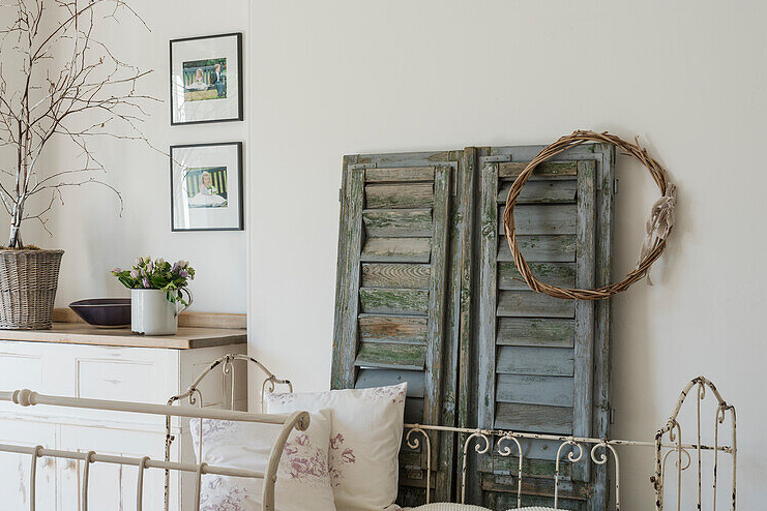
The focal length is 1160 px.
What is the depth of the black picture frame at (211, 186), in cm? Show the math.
Endpoints: (206, 144), (206, 230)
Real span ≈ 31.5 cm
Span in the image = 230 - 144 = 86 px
Depth = focal length × real span / span in the image = 1160 × 31.5 / 86 = 424.9 cm
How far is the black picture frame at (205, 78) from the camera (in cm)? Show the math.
Endpoints: (205, 36), (205, 122)
Real span ≈ 31.2 cm
Span in the image = 122 - 36 = 86 px
Depth = focal length × real span / span in the image = 1160 × 31.2 / 86 = 420.8 cm
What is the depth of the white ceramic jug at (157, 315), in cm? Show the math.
Endpoints: (131, 312), (178, 312)
Real span ≈ 15.4 cm
Span in the image = 178 - 131 = 47 px
Depth = focal length × real span / span in the image = 1160 × 15.4 / 47 = 380.1 cm
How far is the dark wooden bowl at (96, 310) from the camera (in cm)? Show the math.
Endpoints: (69, 307), (131, 307)
Real span ≈ 21.5 cm
Span in the image = 131 - 69 = 62 px
Depth = focal length × real span / span in the image = 1160 × 21.5 / 62 = 402.3 cm
